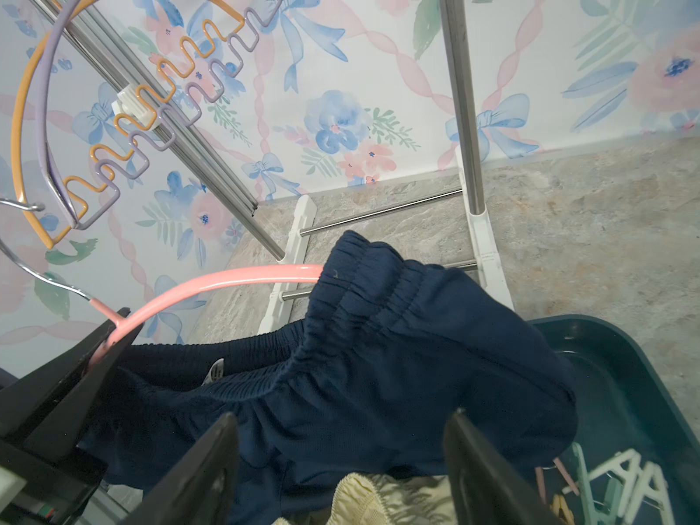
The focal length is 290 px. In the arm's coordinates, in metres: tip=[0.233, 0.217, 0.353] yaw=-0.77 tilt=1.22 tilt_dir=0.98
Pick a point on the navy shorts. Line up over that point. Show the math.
Navy shorts: pixel (400, 355)
Where the gripper would land: (481, 509)
Offset right in the image ~ 0.002 m
Offset up in the image ~ 0.051 m
Image right, in the arm's axes = (cos(yaw), sin(yaw)) = (cos(-0.77), sin(-0.77)) = (0.718, -0.696)
Image up, in the arm's axes = (-sin(yaw), cos(yaw)) = (0.696, 0.718)
Move = offset right * image right + offset up * image up = 0.002 * (0.718, -0.696) + 0.051 * (0.696, 0.718) = (0.037, 0.035) m
Goal = tip + move = (0.233, 0.217) + (0.037, 0.035) = (0.270, 0.252) m
Length of the move = sqrt(0.037**2 + 0.035**2) = 0.051 m
Lined up before the move (within 0.02 m)? 0.051 >= 0.02, so no
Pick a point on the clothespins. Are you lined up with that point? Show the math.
Clothespins: pixel (615, 485)
Where the gripper would land: (481, 509)
Offset right in the image ~ 0.130 m
Offset up in the image ~ 0.015 m
Image right, in the arm's axes = (cos(yaw), sin(yaw)) = (cos(-0.77), sin(-0.77)) = (0.718, -0.696)
Image up, in the arm's axes = (-sin(yaw), cos(yaw)) = (0.696, 0.718)
Move = offset right * image right + offset up * image up = 0.130 * (0.718, -0.696) + 0.015 * (0.696, 0.718) = (0.104, -0.080) m
Goal = tip + move = (0.233, 0.217) + (0.104, -0.080) = (0.337, 0.137) m
Length of the move = sqrt(0.104**2 + (-0.080)**2) = 0.131 m
Lined up (within 0.02 m)? 0.131 >= 0.02, so no
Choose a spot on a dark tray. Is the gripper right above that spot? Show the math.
Dark tray: pixel (628, 363)
Where the gripper would land: (481, 509)
Offset right in the image ~ 0.181 m
Offset up in the image ~ 0.107 m
Image right, in the arm's axes = (cos(yaw), sin(yaw)) = (cos(-0.77), sin(-0.77)) = (0.718, -0.696)
Image up, in the arm's axes = (-sin(yaw), cos(yaw)) = (0.696, 0.718)
Move = offset right * image right + offset up * image up = 0.181 * (0.718, -0.696) + 0.107 * (0.696, 0.718) = (0.204, -0.049) m
Goal = tip + move = (0.233, 0.217) + (0.204, -0.049) = (0.437, 0.168) m
Length of the move = sqrt(0.204**2 + (-0.049)**2) = 0.210 m
Lined up (within 0.02 m)? 0.210 >= 0.02, so no
